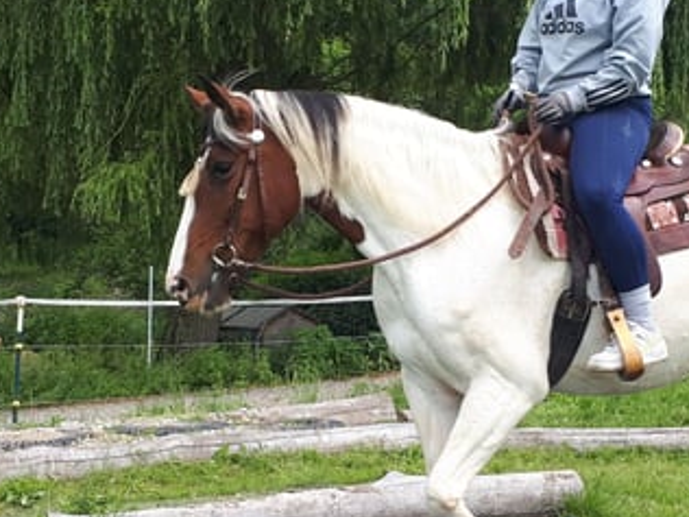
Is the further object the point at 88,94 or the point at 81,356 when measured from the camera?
the point at 81,356

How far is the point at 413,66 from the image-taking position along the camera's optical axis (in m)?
11.2

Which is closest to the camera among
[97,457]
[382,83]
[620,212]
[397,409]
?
[620,212]

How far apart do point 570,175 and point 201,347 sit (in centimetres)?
842

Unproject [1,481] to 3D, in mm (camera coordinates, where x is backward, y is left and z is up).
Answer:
(-7440, 2039, -1346)

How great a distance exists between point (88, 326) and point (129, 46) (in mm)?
4072

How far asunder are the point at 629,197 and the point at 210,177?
157cm

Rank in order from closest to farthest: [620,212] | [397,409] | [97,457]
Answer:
1. [620,212]
2. [97,457]
3. [397,409]

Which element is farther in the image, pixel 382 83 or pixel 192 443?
pixel 382 83

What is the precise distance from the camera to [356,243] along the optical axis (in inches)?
170

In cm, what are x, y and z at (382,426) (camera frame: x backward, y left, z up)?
(-861, -29, -123)

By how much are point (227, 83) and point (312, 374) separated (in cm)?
829

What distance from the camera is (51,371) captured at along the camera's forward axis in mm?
11464

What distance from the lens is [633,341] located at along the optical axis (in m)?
4.21

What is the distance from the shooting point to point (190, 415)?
9818mm

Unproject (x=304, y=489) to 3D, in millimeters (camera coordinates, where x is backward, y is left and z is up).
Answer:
(-6348, 205, -1238)

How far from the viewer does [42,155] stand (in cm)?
1086

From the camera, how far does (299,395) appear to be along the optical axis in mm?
11121

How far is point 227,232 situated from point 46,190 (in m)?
6.99

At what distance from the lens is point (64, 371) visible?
1146 cm

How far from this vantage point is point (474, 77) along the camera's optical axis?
1128cm

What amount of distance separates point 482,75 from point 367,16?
172 centimetres

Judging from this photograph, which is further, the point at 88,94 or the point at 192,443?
the point at 88,94
